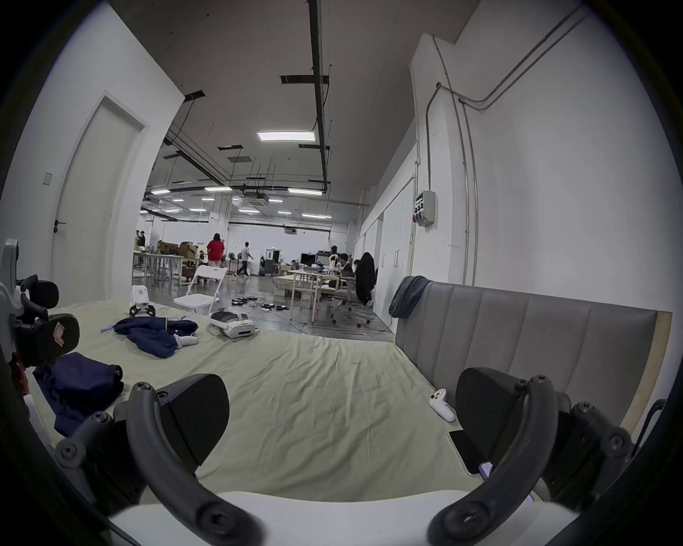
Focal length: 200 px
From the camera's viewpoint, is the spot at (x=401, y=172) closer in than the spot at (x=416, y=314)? No.
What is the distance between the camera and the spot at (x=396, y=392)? 0.581 meters.
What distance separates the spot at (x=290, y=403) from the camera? 0.469 meters.
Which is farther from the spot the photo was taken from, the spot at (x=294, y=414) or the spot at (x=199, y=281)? The spot at (x=199, y=281).
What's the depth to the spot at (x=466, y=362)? 0.480 meters.
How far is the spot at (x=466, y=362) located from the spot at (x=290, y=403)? 0.510 meters.
